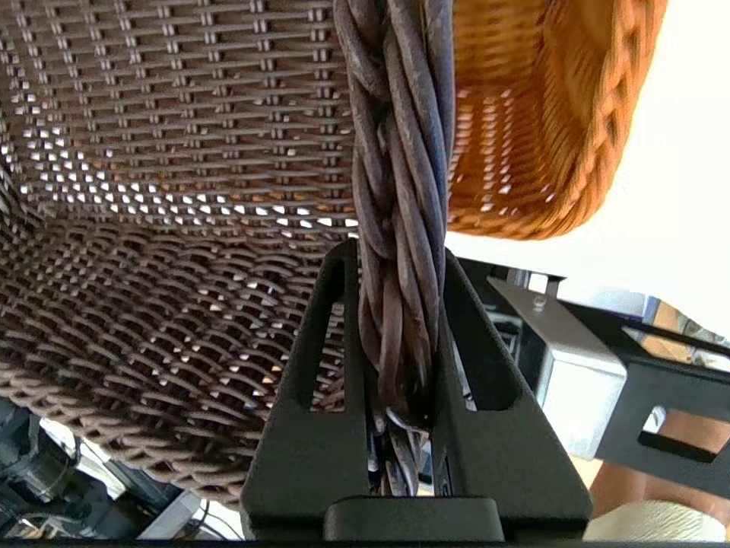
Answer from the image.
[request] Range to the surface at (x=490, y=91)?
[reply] 29.8 centimeters.
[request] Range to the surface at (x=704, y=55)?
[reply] 25.9 centimeters.
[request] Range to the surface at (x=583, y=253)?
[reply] 35.5 centimeters.
